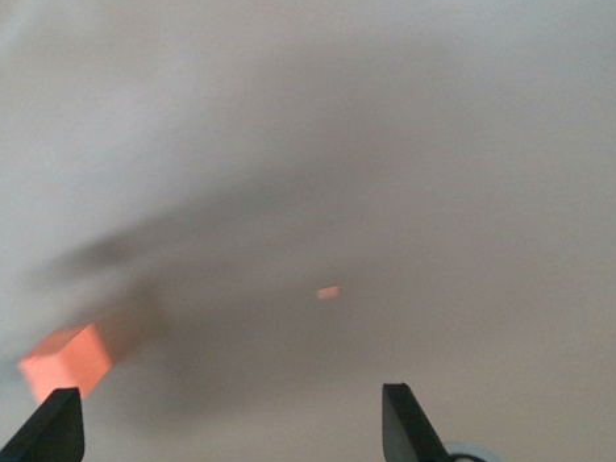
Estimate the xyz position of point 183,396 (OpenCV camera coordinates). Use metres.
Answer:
(-0.147, 0.195, 0.599)

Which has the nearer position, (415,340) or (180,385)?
(415,340)

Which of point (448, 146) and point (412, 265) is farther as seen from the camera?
point (412, 265)

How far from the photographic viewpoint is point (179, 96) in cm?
45.8

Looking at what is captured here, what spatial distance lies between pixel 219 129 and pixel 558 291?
0.332 meters

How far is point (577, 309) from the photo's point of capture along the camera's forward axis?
1.523ft

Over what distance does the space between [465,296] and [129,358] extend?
1.252 ft

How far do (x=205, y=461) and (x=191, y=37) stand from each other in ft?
1.629

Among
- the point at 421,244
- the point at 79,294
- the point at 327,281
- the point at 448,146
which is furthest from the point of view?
the point at 79,294

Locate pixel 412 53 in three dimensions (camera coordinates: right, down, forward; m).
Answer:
(0.083, -0.142, 0.407)

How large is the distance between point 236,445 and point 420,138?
418mm

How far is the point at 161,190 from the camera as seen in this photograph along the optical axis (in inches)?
19.65

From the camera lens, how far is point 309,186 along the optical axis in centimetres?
46.8

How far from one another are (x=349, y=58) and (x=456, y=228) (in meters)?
0.173

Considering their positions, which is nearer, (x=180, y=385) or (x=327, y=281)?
(x=327, y=281)

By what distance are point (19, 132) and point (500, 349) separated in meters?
0.526

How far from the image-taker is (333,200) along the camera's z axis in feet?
1.537

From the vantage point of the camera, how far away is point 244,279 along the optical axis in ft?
1.708

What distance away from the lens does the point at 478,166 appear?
43.2 centimetres

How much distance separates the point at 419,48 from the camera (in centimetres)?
40.4

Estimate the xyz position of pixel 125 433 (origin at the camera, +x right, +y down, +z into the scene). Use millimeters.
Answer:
(-233, 258, 642)

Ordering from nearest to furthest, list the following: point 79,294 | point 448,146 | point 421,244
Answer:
point 448,146 → point 421,244 → point 79,294

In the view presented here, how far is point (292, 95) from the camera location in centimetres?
43.8
